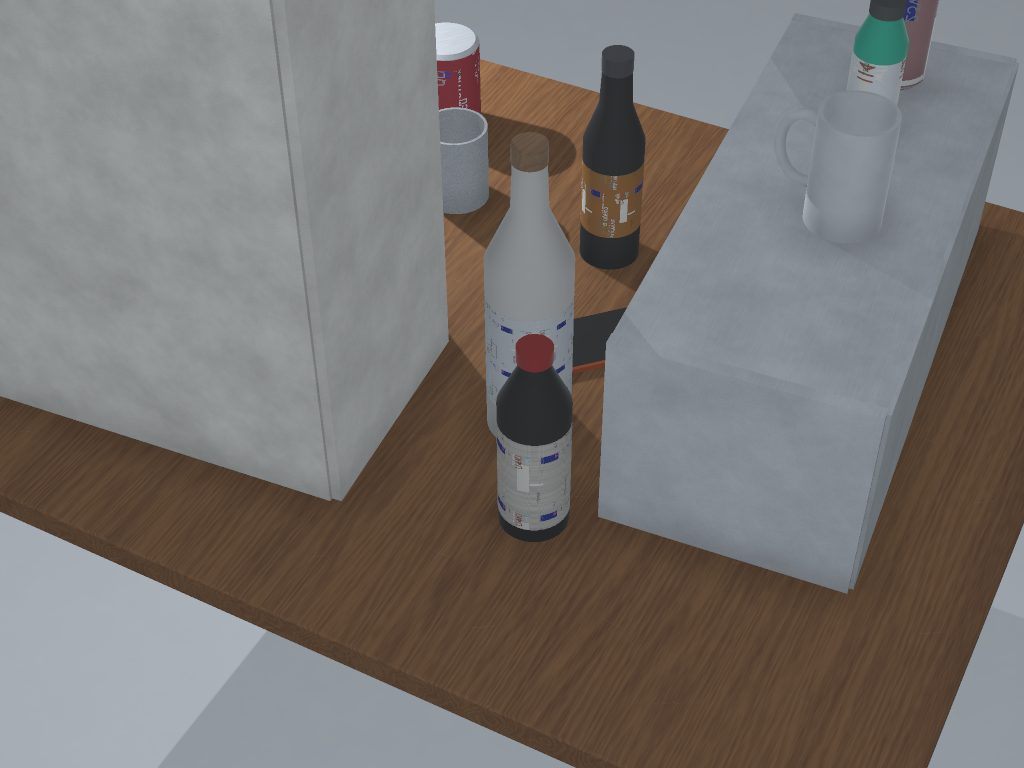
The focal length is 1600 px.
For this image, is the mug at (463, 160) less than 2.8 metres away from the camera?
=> yes
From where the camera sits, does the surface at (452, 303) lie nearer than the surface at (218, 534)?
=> no
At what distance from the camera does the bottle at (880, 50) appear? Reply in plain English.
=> 1.37 metres, roughly.
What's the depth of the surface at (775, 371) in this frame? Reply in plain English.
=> Around 1.21 metres.
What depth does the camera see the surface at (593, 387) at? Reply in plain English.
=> Around 1.48 metres.
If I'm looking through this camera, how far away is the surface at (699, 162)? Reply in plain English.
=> Its depth is about 1.74 metres.
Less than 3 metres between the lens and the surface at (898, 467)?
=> yes
